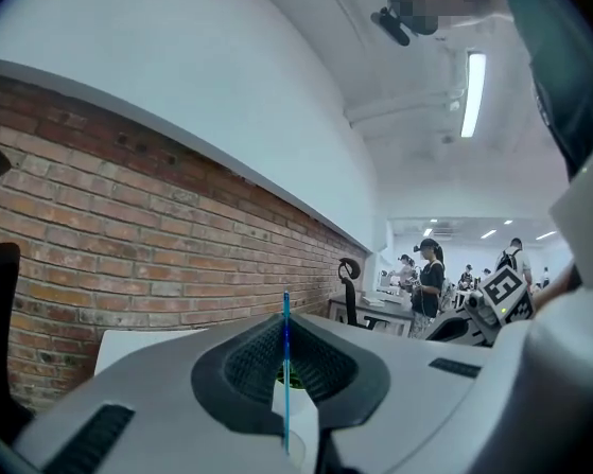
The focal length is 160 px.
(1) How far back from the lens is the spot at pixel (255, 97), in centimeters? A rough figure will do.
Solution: About 57cm.
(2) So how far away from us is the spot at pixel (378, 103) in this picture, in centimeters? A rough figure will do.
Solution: About 138cm.
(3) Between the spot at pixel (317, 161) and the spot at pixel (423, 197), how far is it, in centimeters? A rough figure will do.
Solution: About 255cm.
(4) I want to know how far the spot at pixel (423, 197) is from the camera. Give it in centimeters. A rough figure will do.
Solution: About 243cm.
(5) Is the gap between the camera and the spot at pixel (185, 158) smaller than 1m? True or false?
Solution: True.
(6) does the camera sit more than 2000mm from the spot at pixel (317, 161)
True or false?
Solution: False.
